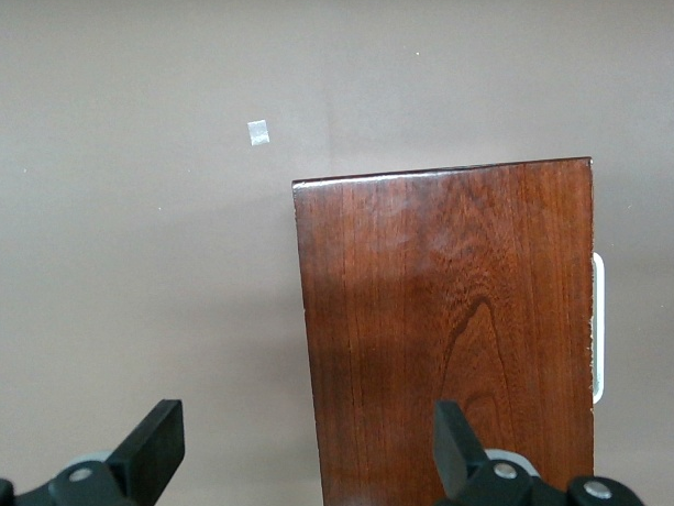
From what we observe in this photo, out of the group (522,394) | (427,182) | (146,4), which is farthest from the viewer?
(146,4)

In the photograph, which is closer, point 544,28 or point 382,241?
point 382,241

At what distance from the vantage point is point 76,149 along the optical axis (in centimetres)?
55.7

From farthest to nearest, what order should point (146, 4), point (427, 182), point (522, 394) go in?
point (146, 4), point (522, 394), point (427, 182)

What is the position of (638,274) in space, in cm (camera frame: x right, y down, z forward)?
(41.8, 3.0, 58.7)

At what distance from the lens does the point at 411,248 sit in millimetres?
368

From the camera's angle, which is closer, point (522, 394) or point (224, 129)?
point (522, 394)

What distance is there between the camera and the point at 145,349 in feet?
1.938

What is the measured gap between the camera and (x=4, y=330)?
58.5 centimetres

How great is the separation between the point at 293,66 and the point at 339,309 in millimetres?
344

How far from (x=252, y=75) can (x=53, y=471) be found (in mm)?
626

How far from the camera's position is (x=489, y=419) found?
0.389m

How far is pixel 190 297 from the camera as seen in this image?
1.912 feet

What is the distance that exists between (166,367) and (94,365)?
102 mm

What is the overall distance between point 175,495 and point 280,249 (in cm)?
39.7

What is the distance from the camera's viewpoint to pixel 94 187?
22.18 inches

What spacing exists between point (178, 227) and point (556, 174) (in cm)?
45.3

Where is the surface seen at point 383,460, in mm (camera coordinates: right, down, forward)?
(43, 192, 392)

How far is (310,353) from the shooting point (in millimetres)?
378

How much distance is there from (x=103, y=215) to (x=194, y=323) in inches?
7.45

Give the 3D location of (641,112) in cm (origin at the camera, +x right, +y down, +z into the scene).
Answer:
(40.4, -18.6, 56.1)

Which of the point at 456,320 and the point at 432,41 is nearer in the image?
the point at 456,320

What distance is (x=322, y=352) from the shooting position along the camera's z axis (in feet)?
1.240
